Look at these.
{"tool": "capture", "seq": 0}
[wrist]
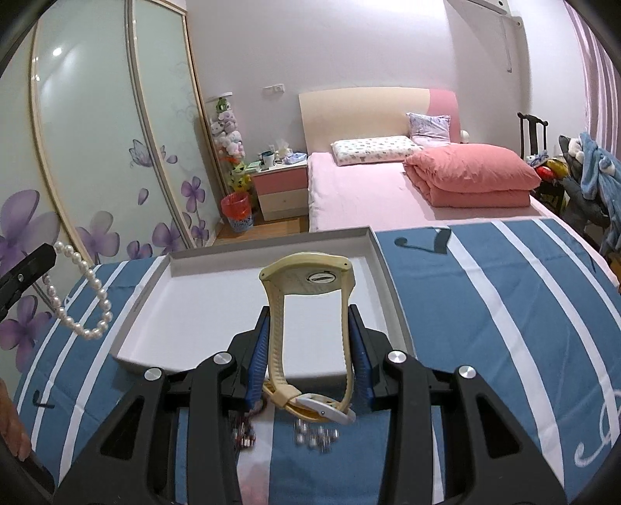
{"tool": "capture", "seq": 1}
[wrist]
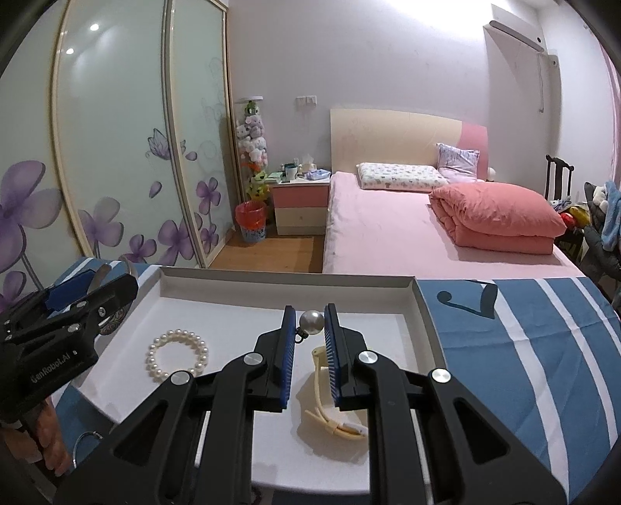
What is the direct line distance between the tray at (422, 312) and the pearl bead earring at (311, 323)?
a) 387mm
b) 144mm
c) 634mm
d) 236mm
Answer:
b
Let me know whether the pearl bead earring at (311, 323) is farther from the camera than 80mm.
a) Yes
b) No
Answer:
a
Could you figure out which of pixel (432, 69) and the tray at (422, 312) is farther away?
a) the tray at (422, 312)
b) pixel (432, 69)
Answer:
b
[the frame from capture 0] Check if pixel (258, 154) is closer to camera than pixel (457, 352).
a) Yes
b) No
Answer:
b
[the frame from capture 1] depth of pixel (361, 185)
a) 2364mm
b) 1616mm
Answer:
b
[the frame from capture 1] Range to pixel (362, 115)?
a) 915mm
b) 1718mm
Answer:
b
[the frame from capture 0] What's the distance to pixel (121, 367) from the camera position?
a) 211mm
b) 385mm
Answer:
a
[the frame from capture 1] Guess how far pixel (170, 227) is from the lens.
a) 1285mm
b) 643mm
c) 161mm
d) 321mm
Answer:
a
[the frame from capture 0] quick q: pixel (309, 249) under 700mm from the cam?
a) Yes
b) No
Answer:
a
